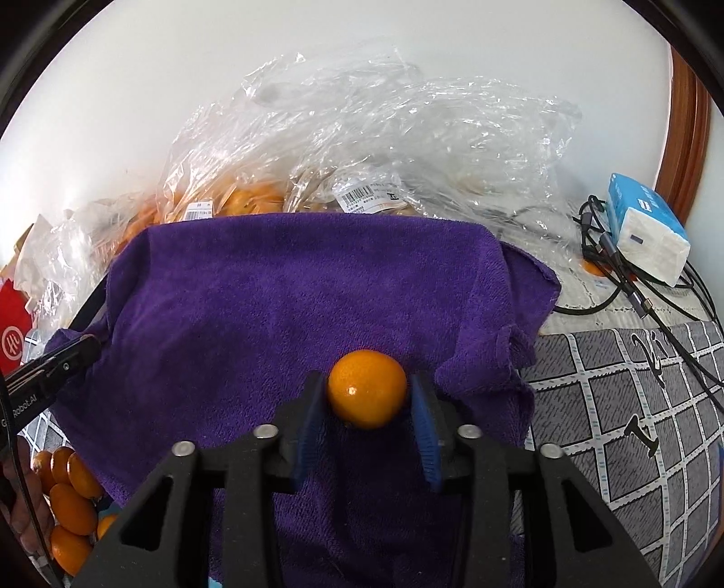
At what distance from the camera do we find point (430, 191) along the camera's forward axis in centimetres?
20.0

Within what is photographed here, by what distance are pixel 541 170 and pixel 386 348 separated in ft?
0.717

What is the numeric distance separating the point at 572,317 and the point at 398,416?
0.431 feet

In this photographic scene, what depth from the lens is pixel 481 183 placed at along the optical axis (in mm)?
222

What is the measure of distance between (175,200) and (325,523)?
0.340m

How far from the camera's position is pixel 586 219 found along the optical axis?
0.713ft

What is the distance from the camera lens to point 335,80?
0.698ft

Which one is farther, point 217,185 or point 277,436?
point 217,185

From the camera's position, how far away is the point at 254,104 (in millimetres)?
210

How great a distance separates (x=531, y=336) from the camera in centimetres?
14.3

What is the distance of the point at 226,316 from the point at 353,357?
0.358 ft

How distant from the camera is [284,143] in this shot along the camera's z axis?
0.784 feet

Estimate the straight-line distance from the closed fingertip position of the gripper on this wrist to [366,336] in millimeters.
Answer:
30

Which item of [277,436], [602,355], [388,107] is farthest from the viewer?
[388,107]

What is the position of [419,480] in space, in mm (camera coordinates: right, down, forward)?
(22, 71, 99)

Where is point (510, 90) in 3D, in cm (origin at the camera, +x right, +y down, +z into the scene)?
(11.7, -17.8, 15.3)

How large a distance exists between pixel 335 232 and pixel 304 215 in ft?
0.088

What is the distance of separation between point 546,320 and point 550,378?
41 mm

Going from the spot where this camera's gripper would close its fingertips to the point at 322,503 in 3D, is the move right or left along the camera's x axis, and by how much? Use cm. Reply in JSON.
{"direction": "left", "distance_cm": 2.0}

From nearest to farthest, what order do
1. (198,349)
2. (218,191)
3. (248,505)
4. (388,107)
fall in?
(248,505) → (198,349) → (388,107) → (218,191)

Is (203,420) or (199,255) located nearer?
(203,420)

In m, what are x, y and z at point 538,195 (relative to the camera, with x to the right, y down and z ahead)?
(0.162, -0.107, 0.213)

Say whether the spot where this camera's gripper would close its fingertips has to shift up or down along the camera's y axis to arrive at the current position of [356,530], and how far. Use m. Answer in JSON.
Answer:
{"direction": "down", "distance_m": 0.053}

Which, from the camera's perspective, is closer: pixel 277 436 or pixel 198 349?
pixel 277 436

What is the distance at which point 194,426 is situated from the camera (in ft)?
0.394

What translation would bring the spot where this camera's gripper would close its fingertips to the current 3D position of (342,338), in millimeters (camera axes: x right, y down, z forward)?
(-15, -20, 23)

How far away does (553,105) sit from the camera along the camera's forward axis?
133mm
